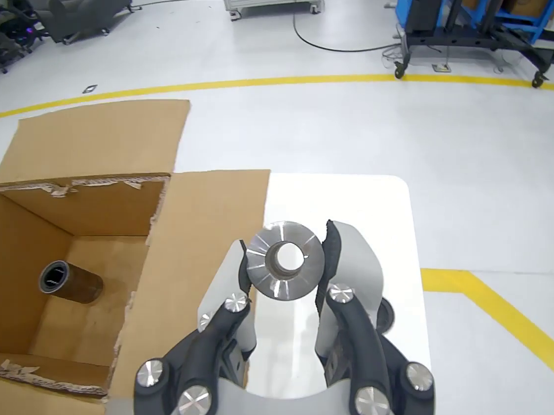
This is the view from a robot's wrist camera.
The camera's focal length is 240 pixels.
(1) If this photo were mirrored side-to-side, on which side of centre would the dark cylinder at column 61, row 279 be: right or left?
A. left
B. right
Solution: B.
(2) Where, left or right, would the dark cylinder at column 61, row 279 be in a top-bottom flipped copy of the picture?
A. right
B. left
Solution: B.
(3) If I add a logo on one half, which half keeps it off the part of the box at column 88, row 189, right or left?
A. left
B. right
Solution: B.
